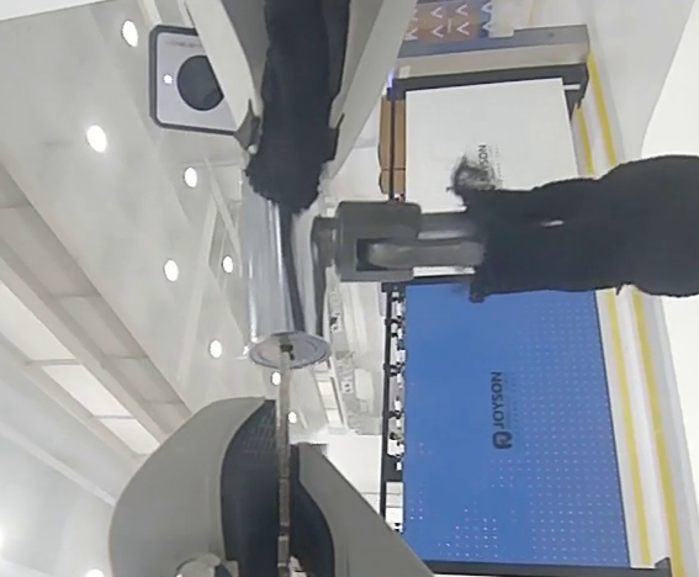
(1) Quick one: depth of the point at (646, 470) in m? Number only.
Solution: 2.54
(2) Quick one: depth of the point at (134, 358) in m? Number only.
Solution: 5.71
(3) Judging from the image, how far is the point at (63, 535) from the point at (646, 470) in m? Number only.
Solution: 4.75
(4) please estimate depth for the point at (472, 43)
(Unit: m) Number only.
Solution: 3.78
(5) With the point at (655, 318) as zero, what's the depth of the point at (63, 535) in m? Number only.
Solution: 2.20
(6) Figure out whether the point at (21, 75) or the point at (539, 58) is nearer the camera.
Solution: point at (539, 58)
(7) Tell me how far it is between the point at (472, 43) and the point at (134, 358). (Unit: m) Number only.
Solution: 3.93
